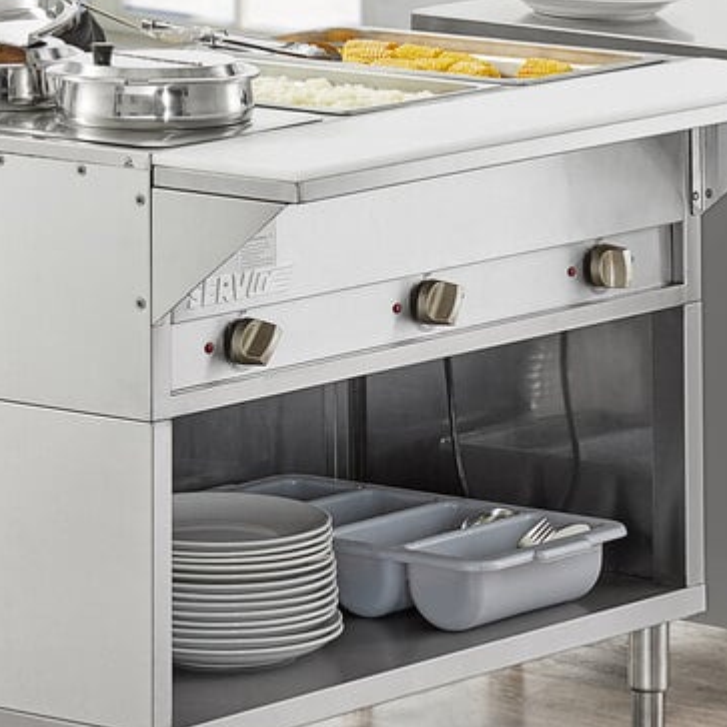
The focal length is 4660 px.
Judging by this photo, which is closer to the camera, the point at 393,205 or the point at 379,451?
the point at 393,205

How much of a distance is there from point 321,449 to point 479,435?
28cm

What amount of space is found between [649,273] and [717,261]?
0.52 m

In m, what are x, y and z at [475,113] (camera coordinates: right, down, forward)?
(0.13, -0.30, 5.54)

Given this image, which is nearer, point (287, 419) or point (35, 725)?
point (35, 725)

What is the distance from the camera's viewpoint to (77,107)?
5.21m

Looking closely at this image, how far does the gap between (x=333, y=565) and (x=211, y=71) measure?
2.75ft

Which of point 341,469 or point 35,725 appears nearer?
point 35,725

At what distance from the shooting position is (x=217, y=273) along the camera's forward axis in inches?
202

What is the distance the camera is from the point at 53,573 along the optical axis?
523cm

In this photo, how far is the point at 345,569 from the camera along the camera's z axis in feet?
19.9

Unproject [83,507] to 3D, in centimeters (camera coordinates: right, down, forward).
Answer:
(-31, 16, 516)

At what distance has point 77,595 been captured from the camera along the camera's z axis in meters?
5.21

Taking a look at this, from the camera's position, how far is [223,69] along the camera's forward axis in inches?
208

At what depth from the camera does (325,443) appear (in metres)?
6.79

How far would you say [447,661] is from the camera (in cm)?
578

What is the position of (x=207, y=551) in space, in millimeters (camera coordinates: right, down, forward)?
(-189, 227, 5628)

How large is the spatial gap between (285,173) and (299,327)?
1.54 feet

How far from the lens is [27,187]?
5.15 meters

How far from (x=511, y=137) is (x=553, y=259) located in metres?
0.50

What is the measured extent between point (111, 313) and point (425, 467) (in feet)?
5.58
